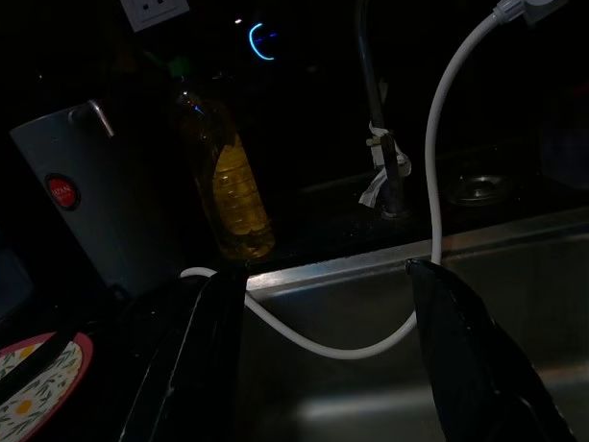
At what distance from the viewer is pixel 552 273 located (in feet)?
1.371

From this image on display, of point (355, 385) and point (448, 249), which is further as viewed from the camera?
point (355, 385)

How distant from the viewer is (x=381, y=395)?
1.598ft

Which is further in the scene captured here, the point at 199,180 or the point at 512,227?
the point at 199,180

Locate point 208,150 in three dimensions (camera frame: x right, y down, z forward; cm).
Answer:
(-10.5, -8.7, 47.3)

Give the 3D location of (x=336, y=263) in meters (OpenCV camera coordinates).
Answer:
(0.051, 0.051, 0.468)

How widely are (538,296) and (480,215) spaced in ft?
0.354

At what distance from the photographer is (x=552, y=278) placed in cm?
42.0

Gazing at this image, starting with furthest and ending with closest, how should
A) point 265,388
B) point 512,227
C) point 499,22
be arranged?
point 265,388 > point 512,227 > point 499,22

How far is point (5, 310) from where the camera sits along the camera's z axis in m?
0.543

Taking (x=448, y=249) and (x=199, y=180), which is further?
(x=199, y=180)

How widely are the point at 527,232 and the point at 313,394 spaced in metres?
0.325

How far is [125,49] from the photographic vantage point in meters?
0.517

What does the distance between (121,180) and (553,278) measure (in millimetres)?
498

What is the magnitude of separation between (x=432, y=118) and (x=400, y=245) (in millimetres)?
152

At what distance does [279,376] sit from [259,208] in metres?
0.214

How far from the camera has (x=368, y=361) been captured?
487mm

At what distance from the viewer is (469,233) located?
0.438 m

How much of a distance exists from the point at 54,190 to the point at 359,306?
1.248 feet

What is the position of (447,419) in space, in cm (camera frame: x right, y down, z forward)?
(3.1, 4.0, 7.7)

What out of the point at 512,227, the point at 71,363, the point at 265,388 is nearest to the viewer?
the point at 71,363

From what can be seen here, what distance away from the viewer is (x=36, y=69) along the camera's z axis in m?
0.553

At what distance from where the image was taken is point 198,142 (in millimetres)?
468
